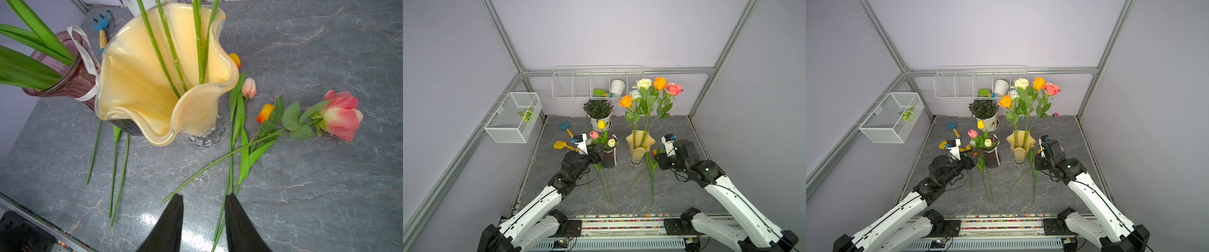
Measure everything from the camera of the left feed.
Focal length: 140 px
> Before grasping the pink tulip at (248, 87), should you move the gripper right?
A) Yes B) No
A)
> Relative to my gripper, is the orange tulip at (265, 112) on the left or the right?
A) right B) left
A)
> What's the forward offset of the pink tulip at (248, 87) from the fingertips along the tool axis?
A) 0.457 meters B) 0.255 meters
B)
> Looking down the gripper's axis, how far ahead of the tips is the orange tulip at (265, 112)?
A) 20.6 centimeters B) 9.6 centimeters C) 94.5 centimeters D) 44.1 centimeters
A)
